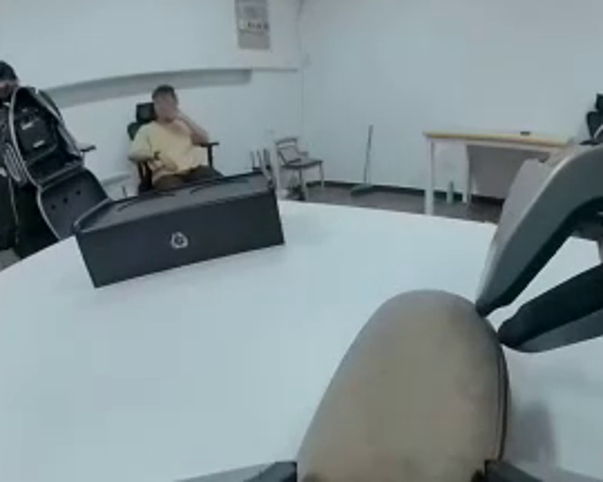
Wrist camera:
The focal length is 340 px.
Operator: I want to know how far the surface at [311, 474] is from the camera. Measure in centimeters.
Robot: 8.8
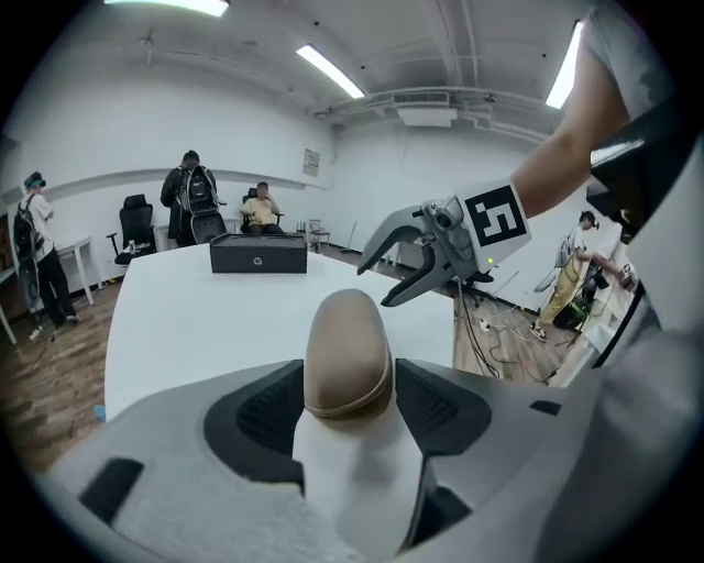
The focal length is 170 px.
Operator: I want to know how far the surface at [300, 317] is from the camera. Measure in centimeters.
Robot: 26.2
